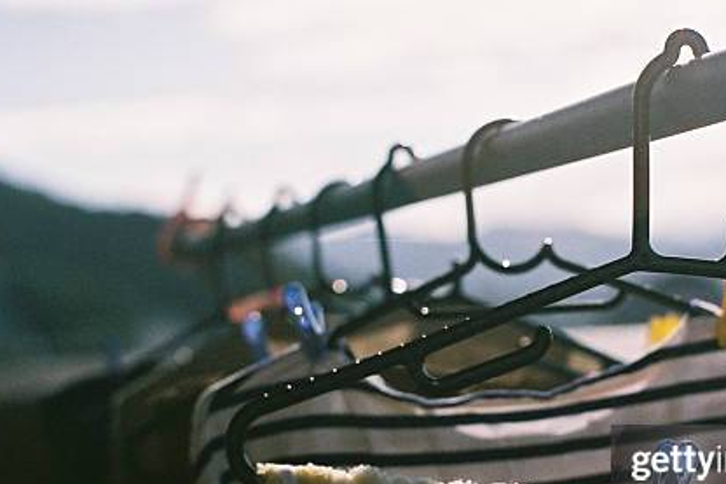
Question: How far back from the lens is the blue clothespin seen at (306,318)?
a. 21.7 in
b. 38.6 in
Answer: b

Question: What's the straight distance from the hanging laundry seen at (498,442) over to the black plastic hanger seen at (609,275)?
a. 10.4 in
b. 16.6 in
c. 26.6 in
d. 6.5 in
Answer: a

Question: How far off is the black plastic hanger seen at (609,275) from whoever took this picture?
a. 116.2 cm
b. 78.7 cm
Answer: b

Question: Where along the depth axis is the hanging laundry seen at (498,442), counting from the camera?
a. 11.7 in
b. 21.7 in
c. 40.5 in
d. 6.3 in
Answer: c

